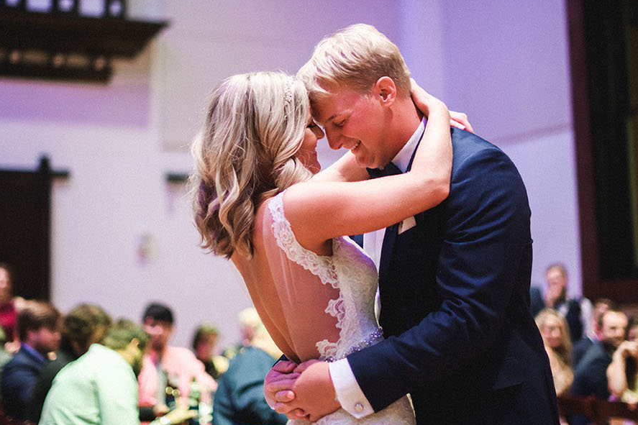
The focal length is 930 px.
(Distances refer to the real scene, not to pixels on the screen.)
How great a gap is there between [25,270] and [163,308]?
2901mm

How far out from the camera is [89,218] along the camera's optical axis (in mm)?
9444

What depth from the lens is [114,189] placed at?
957cm

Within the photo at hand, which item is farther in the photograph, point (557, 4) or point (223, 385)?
point (557, 4)

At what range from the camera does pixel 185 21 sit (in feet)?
32.9

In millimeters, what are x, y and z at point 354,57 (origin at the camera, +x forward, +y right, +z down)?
(2052, 79, -346)

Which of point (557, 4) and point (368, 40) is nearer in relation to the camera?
point (368, 40)

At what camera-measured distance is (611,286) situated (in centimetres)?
851

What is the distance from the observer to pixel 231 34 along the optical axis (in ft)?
33.5

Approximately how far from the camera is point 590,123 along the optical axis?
347 inches

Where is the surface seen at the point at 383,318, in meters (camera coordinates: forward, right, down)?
(2.10, 0.14, 0.24)

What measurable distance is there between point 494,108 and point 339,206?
27.5 ft

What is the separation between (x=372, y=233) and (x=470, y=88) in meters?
8.41

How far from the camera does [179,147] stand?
9900 millimetres

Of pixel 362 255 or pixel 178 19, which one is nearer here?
pixel 362 255

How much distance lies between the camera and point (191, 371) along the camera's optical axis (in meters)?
6.70

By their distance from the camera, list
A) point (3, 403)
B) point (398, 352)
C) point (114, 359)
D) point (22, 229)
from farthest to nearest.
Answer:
point (22, 229)
point (3, 403)
point (114, 359)
point (398, 352)

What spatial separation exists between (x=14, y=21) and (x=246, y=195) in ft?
25.5

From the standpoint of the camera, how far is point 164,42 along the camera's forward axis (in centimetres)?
990

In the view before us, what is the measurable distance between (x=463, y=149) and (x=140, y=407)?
372 centimetres

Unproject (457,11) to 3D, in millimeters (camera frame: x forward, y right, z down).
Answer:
(10691, 1602, -2329)

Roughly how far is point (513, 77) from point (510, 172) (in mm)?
8094

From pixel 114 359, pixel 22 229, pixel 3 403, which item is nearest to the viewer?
pixel 114 359
